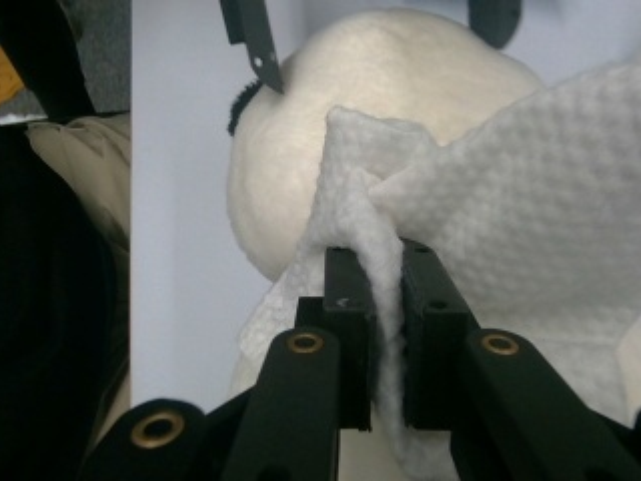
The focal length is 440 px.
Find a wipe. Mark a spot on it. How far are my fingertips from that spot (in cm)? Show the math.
Where the fingertips would meet: pixel (366, 265), depth: about 11.2 cm
Wipe: pixel (549, 201), depth: about 9.1 cm
Forward = object depth - fingertip depth = 9.1 - 11.2 = -2.1 cm
Right of the fingertips: about 3.7 cm
Down from the fingertips: about -1.5 cm
Distance = sqrt(forward^2 + right^2 + down^2) = sqrt((-2.1)^2 + 3.7^2 + (-1.5)^2) = 4.5 cm
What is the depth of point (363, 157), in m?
0.11
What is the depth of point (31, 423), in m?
0.26
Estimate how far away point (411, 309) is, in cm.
8.0
